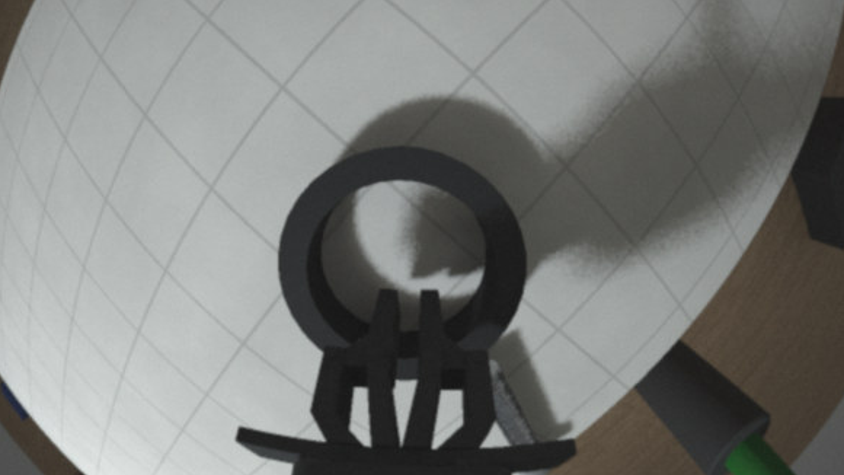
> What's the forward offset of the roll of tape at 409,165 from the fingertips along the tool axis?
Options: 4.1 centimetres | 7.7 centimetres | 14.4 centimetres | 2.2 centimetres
2.2 centimetres
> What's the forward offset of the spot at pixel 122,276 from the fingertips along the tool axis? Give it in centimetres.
0.7 centimetres
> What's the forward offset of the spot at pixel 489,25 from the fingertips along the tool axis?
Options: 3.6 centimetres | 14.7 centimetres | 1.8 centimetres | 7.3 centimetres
7.3 centimetres
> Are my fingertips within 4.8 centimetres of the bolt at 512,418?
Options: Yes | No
No
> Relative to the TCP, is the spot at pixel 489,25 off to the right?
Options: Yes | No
Yes
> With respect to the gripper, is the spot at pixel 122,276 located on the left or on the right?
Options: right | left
left
